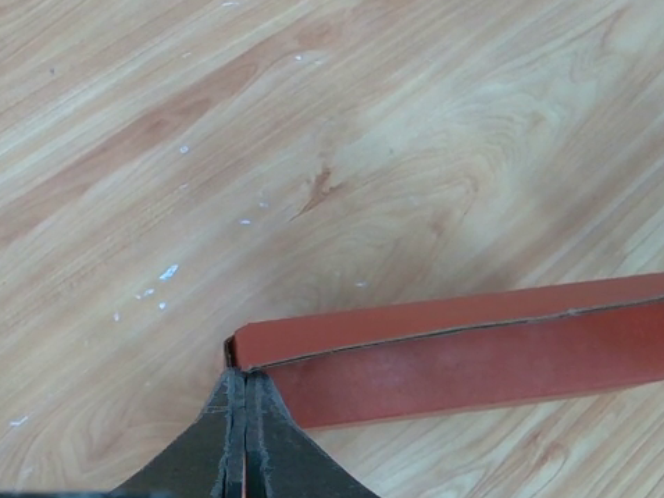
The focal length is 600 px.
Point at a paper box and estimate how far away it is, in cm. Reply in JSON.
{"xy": [486, 349], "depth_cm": 15.0}
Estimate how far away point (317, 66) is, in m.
0.268
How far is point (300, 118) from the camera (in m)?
0.261
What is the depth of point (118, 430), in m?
0.224
